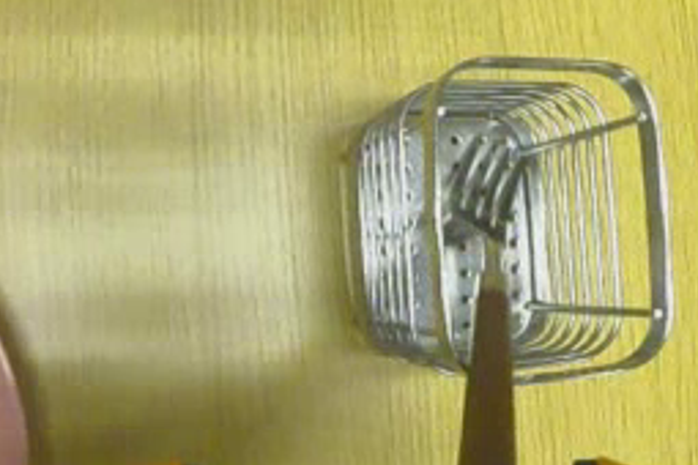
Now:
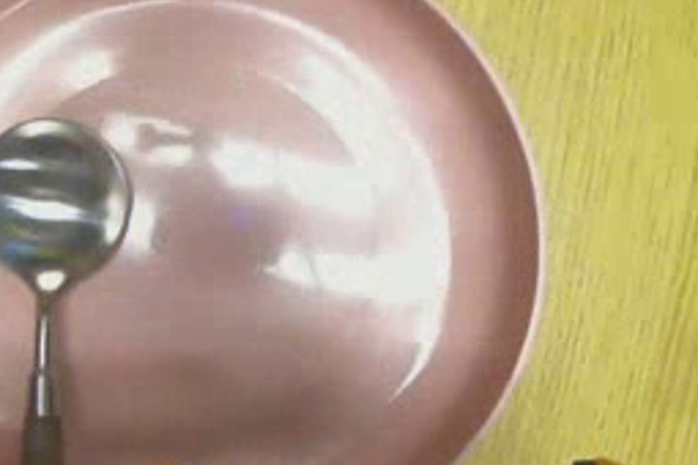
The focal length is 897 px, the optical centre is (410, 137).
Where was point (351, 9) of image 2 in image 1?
out of view
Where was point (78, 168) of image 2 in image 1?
out of view
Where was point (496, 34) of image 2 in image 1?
out of view
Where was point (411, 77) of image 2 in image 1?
out of view
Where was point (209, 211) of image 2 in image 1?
out of view
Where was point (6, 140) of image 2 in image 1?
out of view
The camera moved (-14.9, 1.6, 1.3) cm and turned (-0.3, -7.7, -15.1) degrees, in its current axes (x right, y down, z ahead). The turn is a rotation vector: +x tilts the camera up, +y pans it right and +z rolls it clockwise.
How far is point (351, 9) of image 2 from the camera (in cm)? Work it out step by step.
Same point in image 1: out of view, so can't triangulate
Depth ~ 26.8 cm
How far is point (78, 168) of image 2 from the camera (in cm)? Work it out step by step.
Same point in image 1: out of view, so can't triangulate
Depth ~ 24.1 cm
